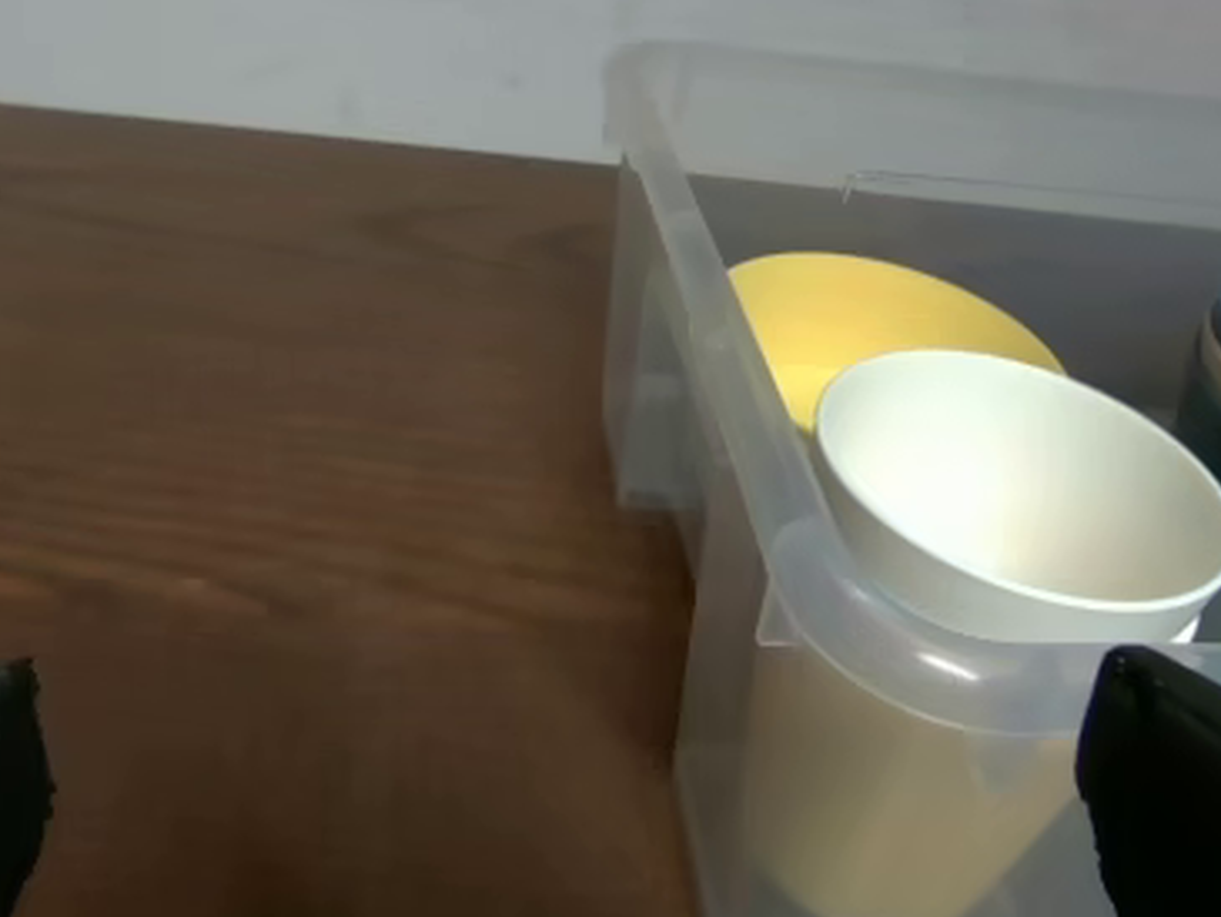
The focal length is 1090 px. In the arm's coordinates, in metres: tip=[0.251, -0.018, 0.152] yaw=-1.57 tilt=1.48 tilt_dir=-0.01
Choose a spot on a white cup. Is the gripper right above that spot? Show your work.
White cup: at (1021, 510)
Where the gripper would land: below the picture
Offset right in the picture ≈ 0.113 m
Offset up in the picture ≈ 0.115 m
Picture right, in the arm's axes = (cos(yaw), sin(yaw)) = (cos(-1.57), sin(-1.57)) = (0.001, -1.000)
Picture up, in the arm's axes = (-sin(yaw), cos(yaw)) = (1.000, 0.001)
Move = offset right × picture right + offset up × picture up = 0.113 × (0.001, -1.000) + 0.115 × (1.000, 0.001) = (0.115, -0.113) m
Goal = tip + move = (0.251, -0.018) + (0.115, -0.113) = (0.366, -0.131) m
Length of the move = √(0.115² + (-0.113)²) = 0.161 m
Lined up (within 0.02 m)? 0.161 ≥ 0.02, so no
